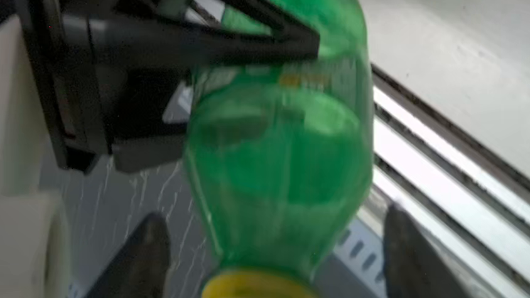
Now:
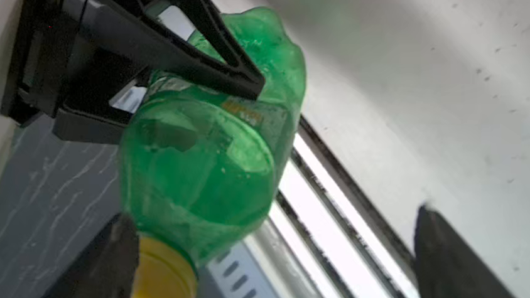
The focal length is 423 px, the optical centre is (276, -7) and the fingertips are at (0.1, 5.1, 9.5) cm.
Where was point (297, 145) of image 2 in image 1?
[379, 99]
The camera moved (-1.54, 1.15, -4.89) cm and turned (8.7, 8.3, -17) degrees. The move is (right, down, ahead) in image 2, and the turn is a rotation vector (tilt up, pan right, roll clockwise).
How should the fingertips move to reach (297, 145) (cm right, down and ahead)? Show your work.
In image 1: (379, 99)
Lens distortion: small, but non-square pixels can throw off triangulation
Estimated depth ≈ 32.3 cm
Right of the camera ≈ 1.6 cm
Down from the camera ≈ 10.8 cm
From the fingertips = (right, down, depth) - fingertips = (1.6, 10.8, 32.3) - (0.1, 5.1, 9.5) = (1.5, 5.7, 22.8) cm
If I closed now, would that point be between the fingertips? no
